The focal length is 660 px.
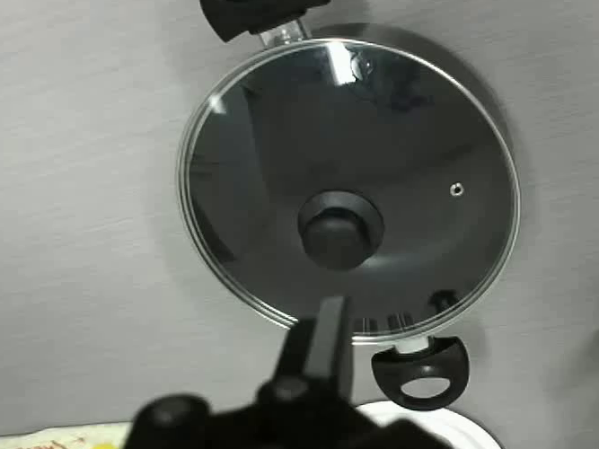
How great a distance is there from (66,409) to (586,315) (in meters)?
0.592

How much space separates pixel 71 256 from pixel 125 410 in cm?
20.4

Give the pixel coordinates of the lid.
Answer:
(370, 142)

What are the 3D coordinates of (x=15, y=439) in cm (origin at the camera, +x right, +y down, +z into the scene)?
(-33.1, 25.6, 84.0)

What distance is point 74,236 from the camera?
2.250 feet

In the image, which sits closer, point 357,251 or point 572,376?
point 357,251

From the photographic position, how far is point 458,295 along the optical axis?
0.502m

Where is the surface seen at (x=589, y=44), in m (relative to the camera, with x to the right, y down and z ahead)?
(0.222, -0.139, 0.484)

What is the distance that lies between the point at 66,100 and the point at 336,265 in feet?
1.014

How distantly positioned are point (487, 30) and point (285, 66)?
173mm

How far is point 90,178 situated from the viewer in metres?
0.648

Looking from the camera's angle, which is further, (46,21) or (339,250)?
(46,21)

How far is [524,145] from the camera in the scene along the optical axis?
20.96 inches

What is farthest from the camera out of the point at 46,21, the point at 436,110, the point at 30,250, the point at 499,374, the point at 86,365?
the point at 86,365

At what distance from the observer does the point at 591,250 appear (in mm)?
559

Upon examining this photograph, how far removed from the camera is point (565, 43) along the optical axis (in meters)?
0.489

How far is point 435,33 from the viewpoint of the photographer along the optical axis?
20.29 inches

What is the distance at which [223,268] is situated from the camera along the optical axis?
0.526 metres
